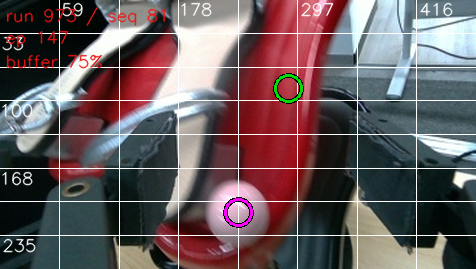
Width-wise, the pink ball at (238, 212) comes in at 3.4 centimetres.
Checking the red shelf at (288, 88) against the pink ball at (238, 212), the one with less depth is the pink ball.
